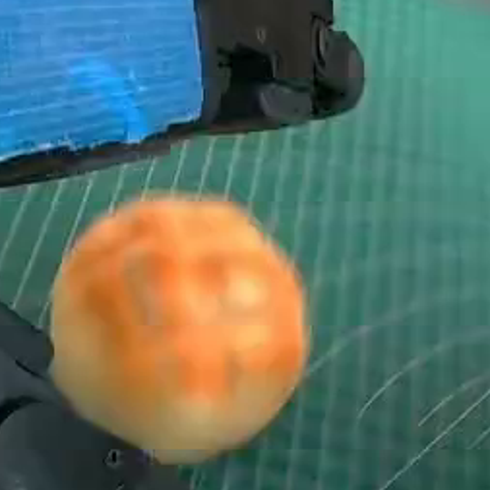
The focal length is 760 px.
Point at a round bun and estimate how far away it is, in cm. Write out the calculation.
Location: (181, 306)
Edge pixels: (179, 196), (179, 461)
Size in the image = 461 - 196 = 265 px
Actual size ≈ 7.1 cm
Depth = focal length × actual size / size in the image = 760 × 7.1 / 265 = 20.4 cm
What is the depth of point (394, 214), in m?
0.292
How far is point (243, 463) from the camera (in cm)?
22.7
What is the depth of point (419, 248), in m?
0.285
